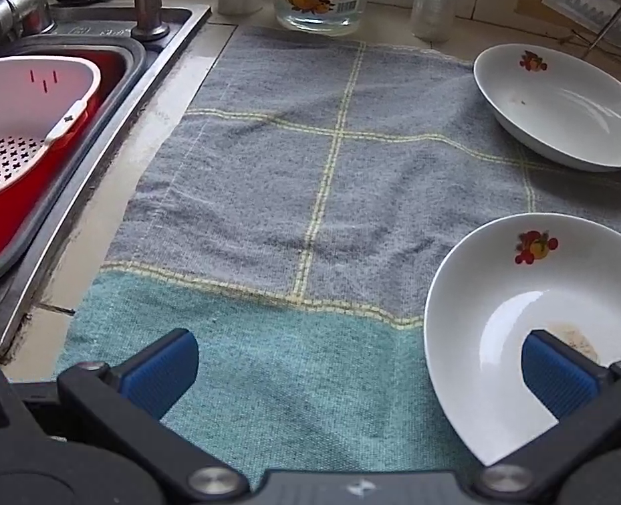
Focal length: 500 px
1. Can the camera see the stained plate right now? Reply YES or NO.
YES.
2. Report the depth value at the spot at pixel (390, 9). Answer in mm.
Approx. 521mm.
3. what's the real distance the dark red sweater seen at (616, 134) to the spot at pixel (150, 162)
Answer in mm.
Not in the image.
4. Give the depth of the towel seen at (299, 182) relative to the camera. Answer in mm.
Approx. 325mm.
